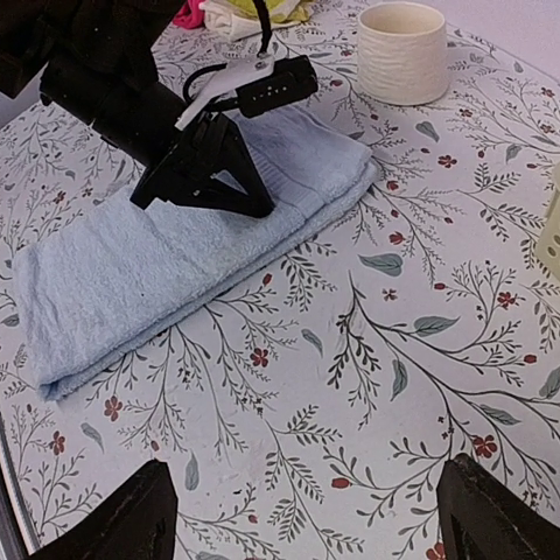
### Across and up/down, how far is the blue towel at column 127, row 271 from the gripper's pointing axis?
Left 6.1 inches; down 1.9 inches.

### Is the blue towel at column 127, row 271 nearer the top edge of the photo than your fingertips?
Yes.

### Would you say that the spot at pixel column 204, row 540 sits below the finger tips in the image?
Yes.

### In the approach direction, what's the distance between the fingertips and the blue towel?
9.4 inches.

